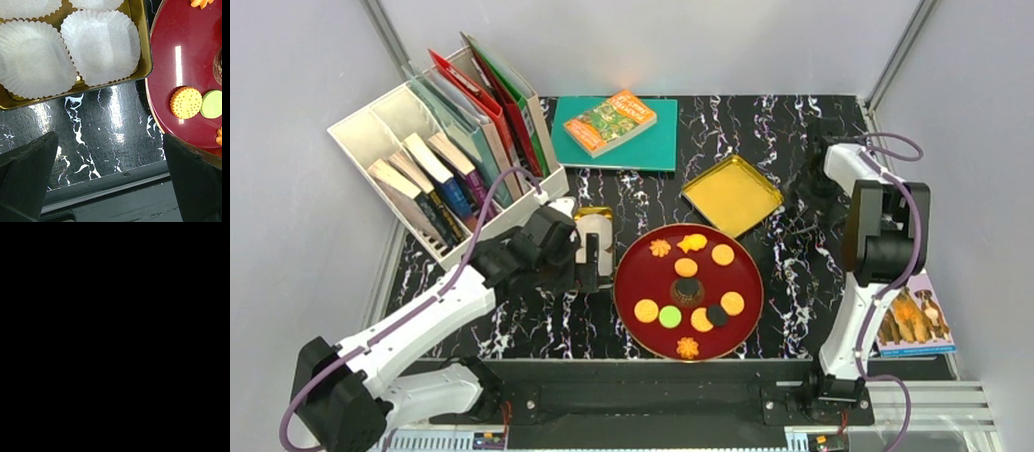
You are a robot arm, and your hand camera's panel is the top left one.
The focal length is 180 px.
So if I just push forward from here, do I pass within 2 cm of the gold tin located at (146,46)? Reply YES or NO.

NO

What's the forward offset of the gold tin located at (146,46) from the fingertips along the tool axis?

That'd be 10.4 cm.

